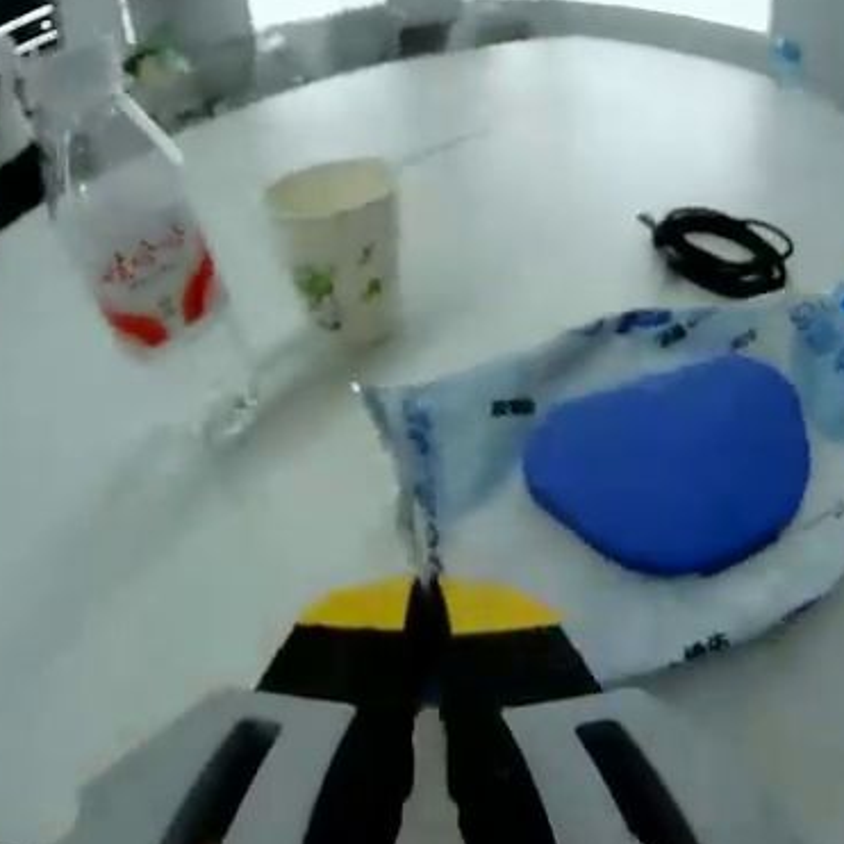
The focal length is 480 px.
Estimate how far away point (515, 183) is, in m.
0.38
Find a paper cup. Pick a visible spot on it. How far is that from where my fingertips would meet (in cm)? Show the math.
Where the fingertips would meet: pixel (412, 557), depth ≈ 12.4 cm
Paper cup: pixel (340, 249), depth ≈ 19.9 cm
Forward = object depth - fingertip depth = 19.9 - 12.4 = 7.5 cm
Right of the fingertips ≈ -3.2 cm
Down from the fingertips ≈ -10.2 cm
Total distance = √(forward² + right² + down²) = √(7.5² + (-3.2)² + (-10.2)²) = 13.1 cm
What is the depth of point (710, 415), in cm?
14.1
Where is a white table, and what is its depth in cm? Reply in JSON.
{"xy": [85, 522], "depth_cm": 17.4}
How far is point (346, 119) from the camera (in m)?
0.60
